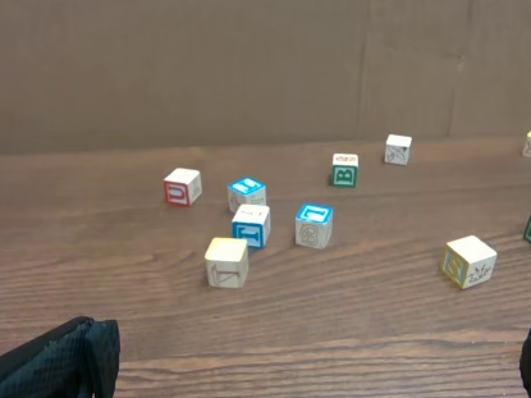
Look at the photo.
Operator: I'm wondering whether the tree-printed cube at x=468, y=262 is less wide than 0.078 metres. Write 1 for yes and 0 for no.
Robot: 1
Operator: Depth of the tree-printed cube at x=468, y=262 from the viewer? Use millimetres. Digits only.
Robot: 339
